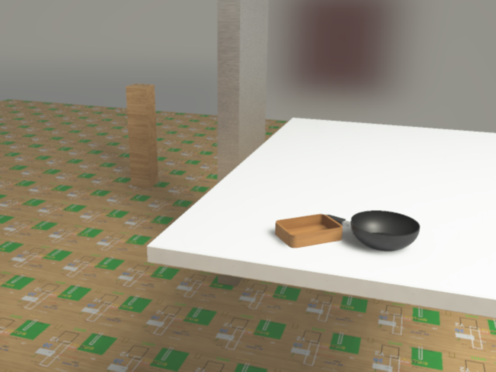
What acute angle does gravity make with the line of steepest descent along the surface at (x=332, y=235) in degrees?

0

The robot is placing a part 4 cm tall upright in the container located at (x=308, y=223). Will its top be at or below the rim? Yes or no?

No.

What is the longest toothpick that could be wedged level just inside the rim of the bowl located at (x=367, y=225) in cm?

10

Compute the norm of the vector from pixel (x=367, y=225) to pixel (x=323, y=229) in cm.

7

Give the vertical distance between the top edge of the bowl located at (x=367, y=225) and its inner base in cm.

3

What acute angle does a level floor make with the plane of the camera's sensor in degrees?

71

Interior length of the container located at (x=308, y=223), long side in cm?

9

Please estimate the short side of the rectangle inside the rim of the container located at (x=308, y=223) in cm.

6

